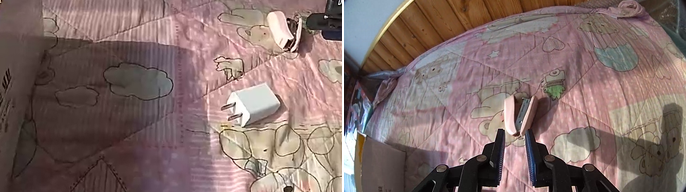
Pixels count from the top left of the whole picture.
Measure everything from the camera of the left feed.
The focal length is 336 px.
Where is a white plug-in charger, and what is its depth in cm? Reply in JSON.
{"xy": [254, 103], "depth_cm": 31.5}
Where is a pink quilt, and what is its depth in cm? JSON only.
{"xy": [156, 22], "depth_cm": 38.1}
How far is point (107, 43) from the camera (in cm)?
34.7
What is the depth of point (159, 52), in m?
0.35
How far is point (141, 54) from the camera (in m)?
0.35
